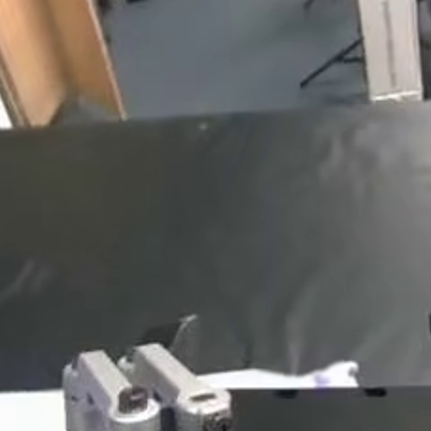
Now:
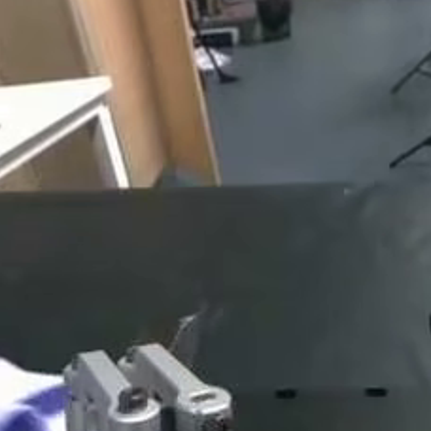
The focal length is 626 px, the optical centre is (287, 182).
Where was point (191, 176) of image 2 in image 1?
[96, 108]
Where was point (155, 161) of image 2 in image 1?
[53, 93]
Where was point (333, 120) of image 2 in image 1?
[243, 39]
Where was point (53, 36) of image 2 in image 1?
out of view
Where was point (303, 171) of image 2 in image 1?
[212, 94]
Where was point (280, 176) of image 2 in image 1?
[188, 101]
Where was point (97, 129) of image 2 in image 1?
out of view
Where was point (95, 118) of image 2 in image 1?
out of view
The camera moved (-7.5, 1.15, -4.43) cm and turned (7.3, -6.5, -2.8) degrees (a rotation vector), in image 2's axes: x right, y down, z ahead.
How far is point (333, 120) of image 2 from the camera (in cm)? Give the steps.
Match in image 1: (243, 39)
Lens distortion: small
With the camera's turn undone = (243, 39) rotated by (-7.3, 6.5, 2.8) degrees = (319, 121)
Parallax in x = 319 - 333 = -14 px
Pixels from centre = 319 - 287 = 32 px
Depth = (focal length * move right - pixels from centre * move ahead) / parallax = (626 * (-7.5) - 32 * (-4.43)) / (-14) = (-4695 - (-141.76)) / (-14) = -4553.24 / (-14) = 325.2 cm
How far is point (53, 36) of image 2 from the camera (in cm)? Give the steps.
Match in image 1: out of view, so can't triangulate
Depth ~ 213.5 cm
